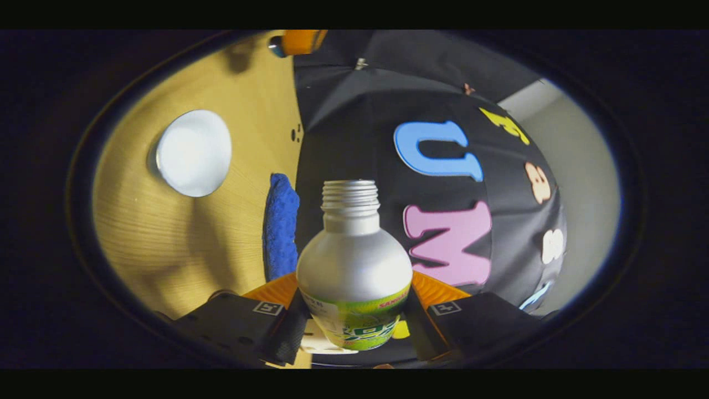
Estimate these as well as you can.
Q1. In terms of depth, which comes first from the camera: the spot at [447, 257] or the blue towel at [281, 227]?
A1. The blue towel at [281, 227].

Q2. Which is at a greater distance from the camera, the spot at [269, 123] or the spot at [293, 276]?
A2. The spot at [269, 123].

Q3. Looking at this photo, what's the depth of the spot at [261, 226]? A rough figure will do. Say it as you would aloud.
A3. Twenty-seven centimetres.

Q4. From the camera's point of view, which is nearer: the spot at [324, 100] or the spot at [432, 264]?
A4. The spot at [432, 264].

